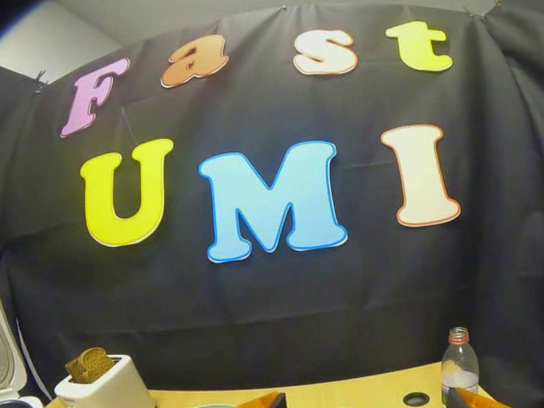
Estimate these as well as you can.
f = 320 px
Depth comparison of the point at <163, 264> and the point at <467, 241>: the farther is the point at <163, 264>.
Along the camera's viewing axis, the point at <367, 324> is 27.9 inches out.
The point at <542, 80> sits 21.1 inches from the camera.
In camera coordinates, the point at <509, 89> has a depth of 25.2 inches.
The photo places the point at <204, 268> at a depth of 32.3 inches.
Seen from the camera, the point at <153, 198> lies at a depth of 34.6 inches.
